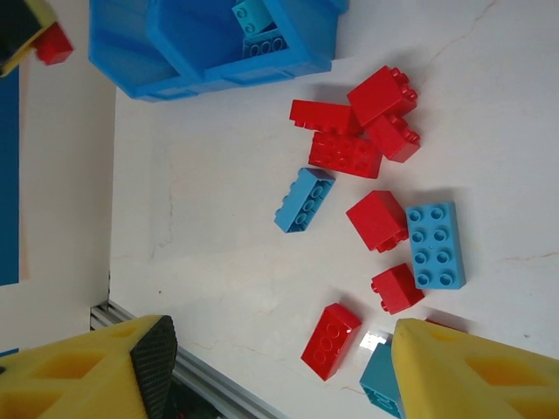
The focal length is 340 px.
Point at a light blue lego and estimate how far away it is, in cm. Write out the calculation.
Location: (431, 223)
Opposite edges: (429, 204), (441, 288)
Size in pixels = √((441 − 429)² + (288 − 204)²) = 85 px
True size ≈ 6.2 cm
Distance = focal length × true size / size in pixels = 340 × 6.2 / 85 = 24.8 cm
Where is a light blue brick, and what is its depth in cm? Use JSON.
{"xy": [379, 383], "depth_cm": 26.8}
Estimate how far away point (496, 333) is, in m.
0.245
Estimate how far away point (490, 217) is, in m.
0.246
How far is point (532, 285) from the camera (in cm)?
23.1
